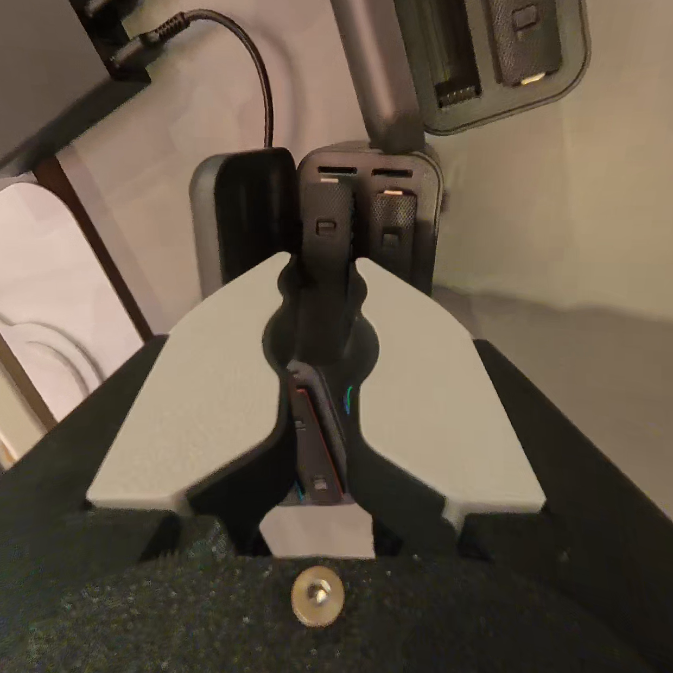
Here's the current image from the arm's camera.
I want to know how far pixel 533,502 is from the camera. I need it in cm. around 6.7 cm
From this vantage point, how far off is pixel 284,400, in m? around 0.079 m
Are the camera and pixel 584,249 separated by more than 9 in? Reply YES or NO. NO
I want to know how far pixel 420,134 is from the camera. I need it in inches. around 3.7 in
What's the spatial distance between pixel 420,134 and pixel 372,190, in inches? around 1.6 in
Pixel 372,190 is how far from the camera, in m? around 0.132 m
